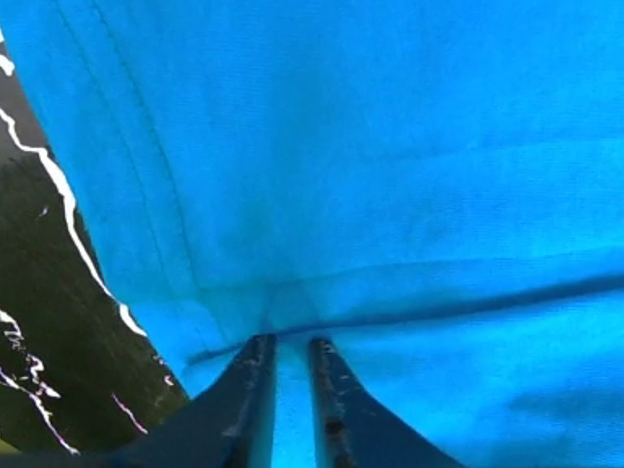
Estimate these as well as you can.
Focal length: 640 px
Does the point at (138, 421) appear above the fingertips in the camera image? No.
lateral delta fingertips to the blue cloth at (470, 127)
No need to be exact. The lateral offset of the blue cloth at (470, 127) from the gripper fingertips is 1 in to the right.
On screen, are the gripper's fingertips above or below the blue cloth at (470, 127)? The gripper's fingertips appear below the blue cloth at (470, 127) in the picture.
